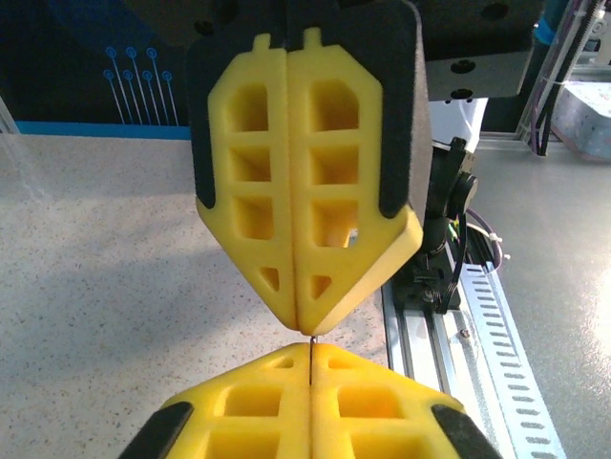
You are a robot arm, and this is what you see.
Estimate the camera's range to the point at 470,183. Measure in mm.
Roughly 358 millimeters.
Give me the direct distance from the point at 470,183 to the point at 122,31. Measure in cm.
Roughly 61.4 centimeters.
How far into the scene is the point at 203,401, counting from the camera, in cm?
Roughly 6.4 centimeters.
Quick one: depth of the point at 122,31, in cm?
Roughly 62.5 centimeters.
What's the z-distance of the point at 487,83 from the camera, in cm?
Roughly 11.1 centimeters.
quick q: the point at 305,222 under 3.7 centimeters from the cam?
No.
